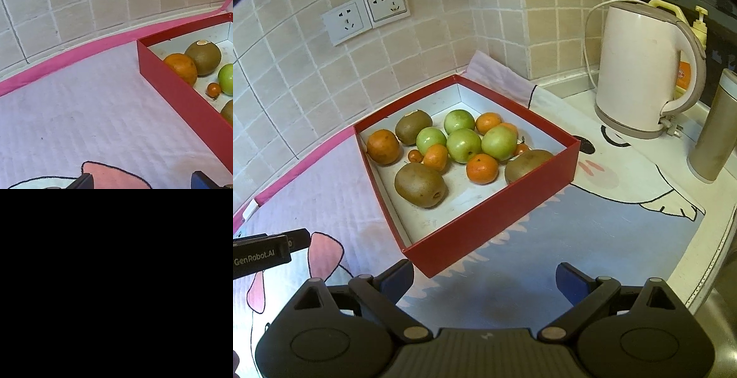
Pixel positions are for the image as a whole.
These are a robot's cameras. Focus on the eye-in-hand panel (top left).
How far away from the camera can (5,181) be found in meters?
0.285

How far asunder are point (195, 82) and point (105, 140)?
158 millimetres

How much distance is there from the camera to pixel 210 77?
368 mm

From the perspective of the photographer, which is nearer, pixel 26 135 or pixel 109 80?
pixel 26 135

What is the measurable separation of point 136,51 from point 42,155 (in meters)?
0.256

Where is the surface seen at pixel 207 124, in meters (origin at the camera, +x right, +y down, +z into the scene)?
(0.107, 0.034, 0.258)

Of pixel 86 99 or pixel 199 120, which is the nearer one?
pixel 199 120

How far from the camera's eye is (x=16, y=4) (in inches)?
14.61

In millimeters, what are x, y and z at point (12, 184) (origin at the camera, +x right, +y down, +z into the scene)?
(-147, 118, 281)

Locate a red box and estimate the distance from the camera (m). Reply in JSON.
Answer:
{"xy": [179, 87], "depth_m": 0.291}

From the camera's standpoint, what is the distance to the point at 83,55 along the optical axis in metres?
0.450

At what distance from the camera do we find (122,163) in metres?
0.281

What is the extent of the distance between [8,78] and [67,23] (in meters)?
0.161

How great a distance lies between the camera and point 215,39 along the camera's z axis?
0.432 metres

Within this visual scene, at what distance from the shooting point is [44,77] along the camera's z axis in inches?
17.09

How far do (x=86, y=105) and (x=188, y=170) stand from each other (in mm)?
185

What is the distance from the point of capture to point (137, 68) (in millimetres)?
409

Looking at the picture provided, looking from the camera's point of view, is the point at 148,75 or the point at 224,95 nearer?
the point at 224,95
